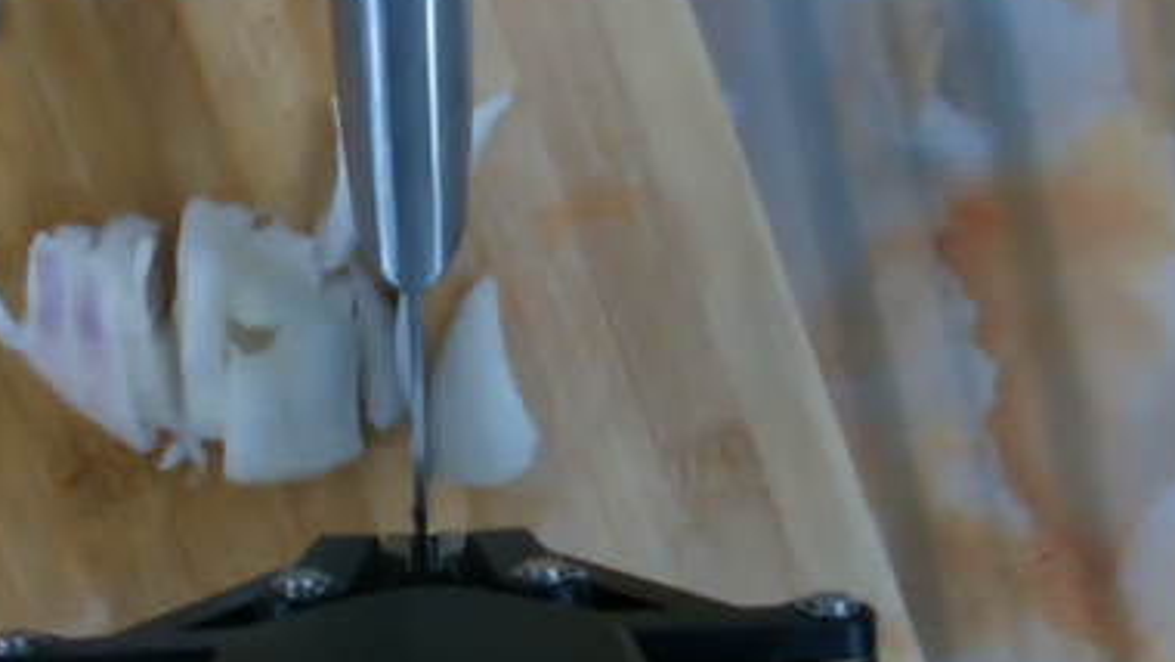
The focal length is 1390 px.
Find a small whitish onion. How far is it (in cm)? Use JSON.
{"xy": [480, 425], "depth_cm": 28.7}
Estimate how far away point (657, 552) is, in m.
0.30
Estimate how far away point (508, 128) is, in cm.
28.7
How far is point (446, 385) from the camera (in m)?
0.29
